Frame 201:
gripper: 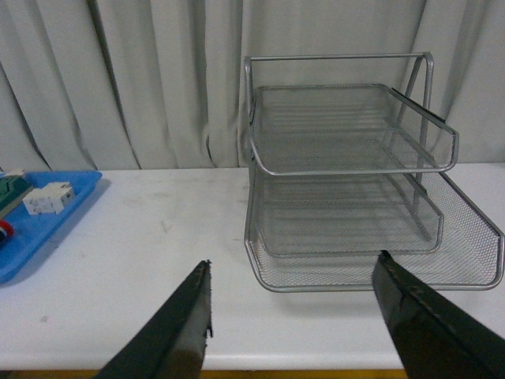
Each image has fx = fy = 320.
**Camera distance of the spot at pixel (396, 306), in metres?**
0.086 meters

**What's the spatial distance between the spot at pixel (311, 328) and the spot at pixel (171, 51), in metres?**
0.531 meters

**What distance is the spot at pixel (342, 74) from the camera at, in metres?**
0.639 meters

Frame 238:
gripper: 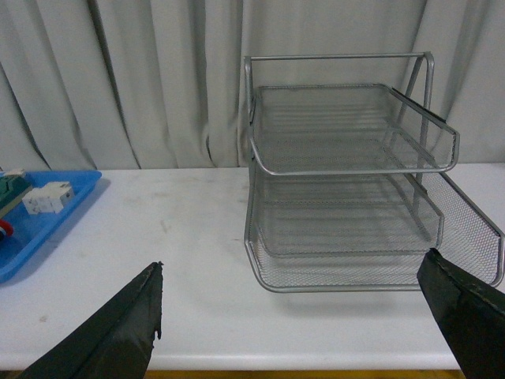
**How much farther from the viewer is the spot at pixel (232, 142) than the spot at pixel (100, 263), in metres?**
0.217 meters

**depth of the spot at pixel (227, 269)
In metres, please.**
0.472 meters

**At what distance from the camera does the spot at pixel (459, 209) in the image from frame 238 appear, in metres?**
0.369 meters

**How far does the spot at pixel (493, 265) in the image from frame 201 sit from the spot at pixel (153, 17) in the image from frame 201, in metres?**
0.621 meters

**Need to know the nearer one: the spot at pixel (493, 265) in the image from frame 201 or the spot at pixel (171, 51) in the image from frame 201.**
The spot at pixel (493, 265) in the image from frame 201

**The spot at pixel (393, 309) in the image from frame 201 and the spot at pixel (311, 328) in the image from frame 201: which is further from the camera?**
The spot at pixel (311, 328) in the image from frame 201

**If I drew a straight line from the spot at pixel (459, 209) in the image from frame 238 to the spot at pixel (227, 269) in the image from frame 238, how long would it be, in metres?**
0.316 meters

